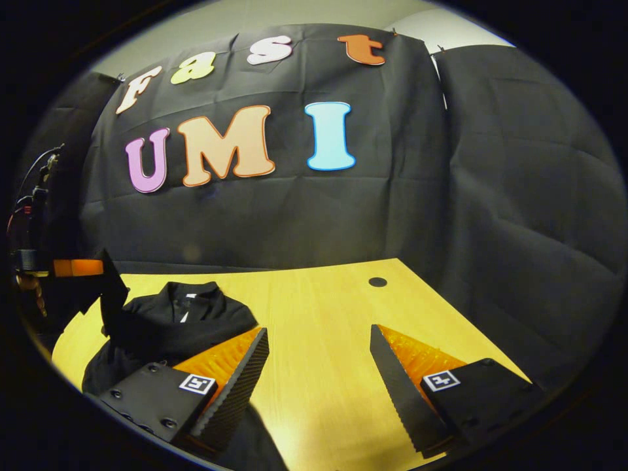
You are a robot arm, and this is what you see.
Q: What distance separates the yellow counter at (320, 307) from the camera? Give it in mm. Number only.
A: 493
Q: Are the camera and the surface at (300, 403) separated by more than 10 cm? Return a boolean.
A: True
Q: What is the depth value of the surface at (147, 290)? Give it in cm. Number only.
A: 55
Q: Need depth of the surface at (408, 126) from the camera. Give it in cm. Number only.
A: 68
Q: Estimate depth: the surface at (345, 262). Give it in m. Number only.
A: 0.82
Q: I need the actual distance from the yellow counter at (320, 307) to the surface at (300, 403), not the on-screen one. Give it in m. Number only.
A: 0.29
